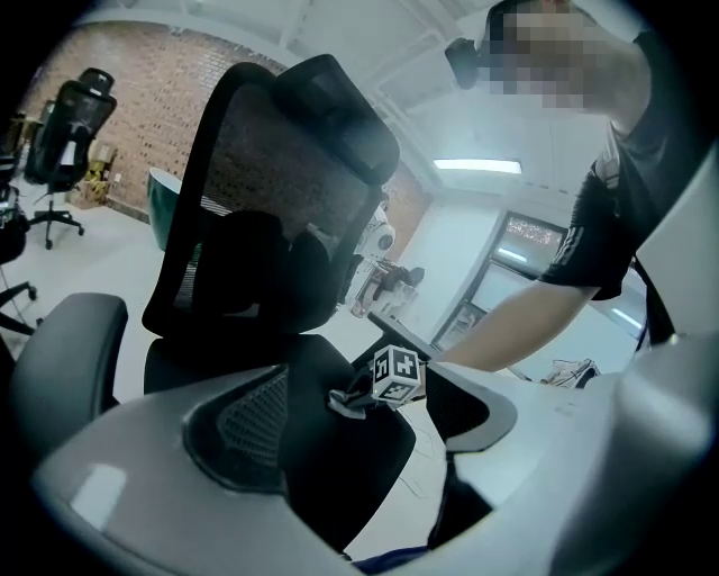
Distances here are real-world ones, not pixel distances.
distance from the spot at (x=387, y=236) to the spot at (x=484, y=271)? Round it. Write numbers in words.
one hundred eighty-five centimetres
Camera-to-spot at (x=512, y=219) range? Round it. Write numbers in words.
two hundred thirteen centimetres
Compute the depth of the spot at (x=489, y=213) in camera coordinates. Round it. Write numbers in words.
two hundred twenty-two centimetres
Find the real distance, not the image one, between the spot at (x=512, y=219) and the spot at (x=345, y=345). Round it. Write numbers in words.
three hundred nineteen centimetres
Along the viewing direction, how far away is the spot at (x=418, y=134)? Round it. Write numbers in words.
one hundred ninety-one centimetres
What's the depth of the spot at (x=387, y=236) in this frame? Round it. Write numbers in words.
one hundred seventy-seven centimetres
